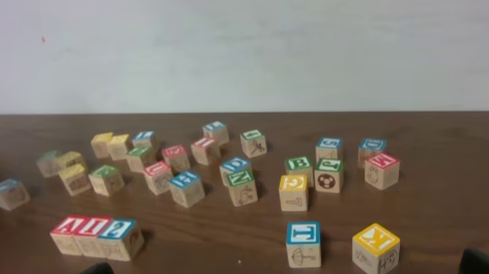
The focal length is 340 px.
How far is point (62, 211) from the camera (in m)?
0.437
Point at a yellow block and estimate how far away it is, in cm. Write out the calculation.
Pixel: (375, 238)
Edge pixels: (367, 228), (388, 249)
Size in the image = sqrt((388 - 367)^2 + (249 - 228)^2) = 30 px
Physical size ≈ 2.7 cm
Depth = focal length * physical size / size in the image = 340 * 2.7 / 30 = 30.6 cm
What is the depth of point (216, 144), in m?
0.499
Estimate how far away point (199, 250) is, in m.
0.348
